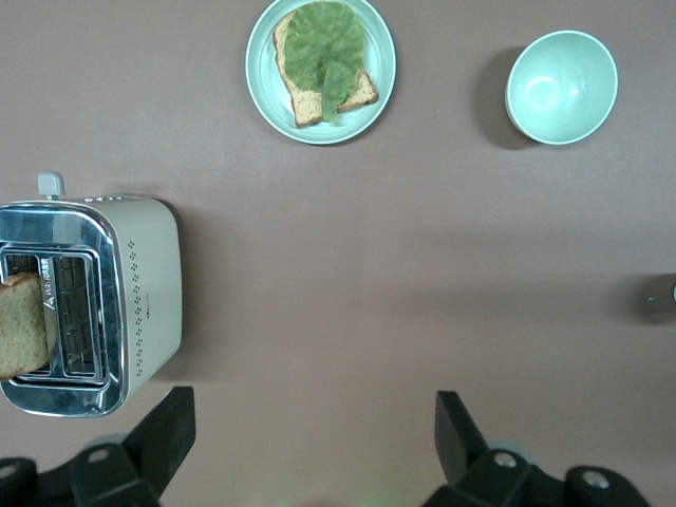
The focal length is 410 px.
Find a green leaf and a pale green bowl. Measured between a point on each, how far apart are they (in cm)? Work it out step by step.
Green leaf: at (324, 36), depth ≈ 52.3 cm
Pale green bowl: at (562, 83), depth ≈ 53.8 cm
Gap in the image plane ≈ 31.9 cm
Depth gap = 53.8 - 52.3 = 1.5 cm
Total distance = sqrt(gap in the image plane^2 + depth gap^2) = sqrt(31.9^2 + 1.5^2) = 31.9 cm
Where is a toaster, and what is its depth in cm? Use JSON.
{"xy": [104, 254], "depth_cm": 43.4}
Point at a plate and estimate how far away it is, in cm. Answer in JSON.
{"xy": [270, 97], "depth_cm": 55.7}
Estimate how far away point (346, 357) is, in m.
0.638
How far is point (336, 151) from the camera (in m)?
0.582
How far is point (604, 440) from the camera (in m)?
0.651
